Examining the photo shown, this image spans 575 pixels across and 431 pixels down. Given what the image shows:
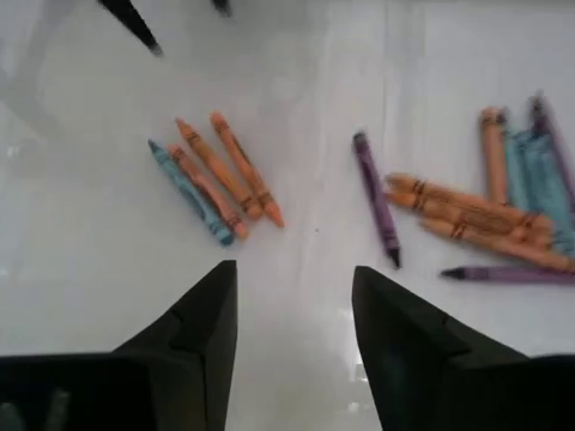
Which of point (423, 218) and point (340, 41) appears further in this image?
point (340, 41)

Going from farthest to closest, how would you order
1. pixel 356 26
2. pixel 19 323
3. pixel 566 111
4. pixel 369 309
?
pixel 356 26 > pixel 566 111 > pixel 19 323 > pixel 369 309

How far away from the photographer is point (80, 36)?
30.0cm

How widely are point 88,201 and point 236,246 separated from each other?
4.19 inches

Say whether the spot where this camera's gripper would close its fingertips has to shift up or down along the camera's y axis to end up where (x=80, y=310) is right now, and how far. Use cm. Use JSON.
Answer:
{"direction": "down", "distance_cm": 3.9}

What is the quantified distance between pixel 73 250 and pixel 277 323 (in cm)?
13.8

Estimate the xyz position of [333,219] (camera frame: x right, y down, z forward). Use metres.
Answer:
(0.028, 0.003, 0.244)

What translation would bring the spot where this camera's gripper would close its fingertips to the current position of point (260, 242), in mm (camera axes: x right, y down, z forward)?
(-19, -2, 130)

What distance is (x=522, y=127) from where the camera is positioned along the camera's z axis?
0.263 m

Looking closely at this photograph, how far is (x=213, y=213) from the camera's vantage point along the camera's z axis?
0.240 meters

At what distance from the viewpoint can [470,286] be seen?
9.04 inches

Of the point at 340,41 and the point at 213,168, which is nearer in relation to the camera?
the point at 213,168

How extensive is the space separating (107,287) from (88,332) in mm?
28

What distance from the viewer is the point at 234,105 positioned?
274 mm

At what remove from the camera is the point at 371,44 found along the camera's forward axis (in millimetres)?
291

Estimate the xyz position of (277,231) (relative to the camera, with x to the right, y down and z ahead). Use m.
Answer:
(-0.007, 0.010, 0.242)

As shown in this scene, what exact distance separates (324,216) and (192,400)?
0.192 meters

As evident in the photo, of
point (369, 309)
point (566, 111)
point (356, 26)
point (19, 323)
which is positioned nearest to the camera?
point (369, 309)

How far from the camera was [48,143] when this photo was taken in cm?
26.5

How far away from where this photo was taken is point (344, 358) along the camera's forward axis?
0.217 meters

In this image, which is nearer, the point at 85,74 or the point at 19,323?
the point at 19,323

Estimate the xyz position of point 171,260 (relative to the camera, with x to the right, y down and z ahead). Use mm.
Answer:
(-72, 28, 236)

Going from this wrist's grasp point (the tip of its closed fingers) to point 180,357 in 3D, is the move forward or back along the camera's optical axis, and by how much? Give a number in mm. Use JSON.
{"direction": "back", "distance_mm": 52}

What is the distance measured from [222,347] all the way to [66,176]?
23.1 cm

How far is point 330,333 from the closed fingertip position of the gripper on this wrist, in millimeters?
124

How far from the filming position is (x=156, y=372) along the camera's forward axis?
0.044 metres

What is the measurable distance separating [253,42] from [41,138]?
0.566ft
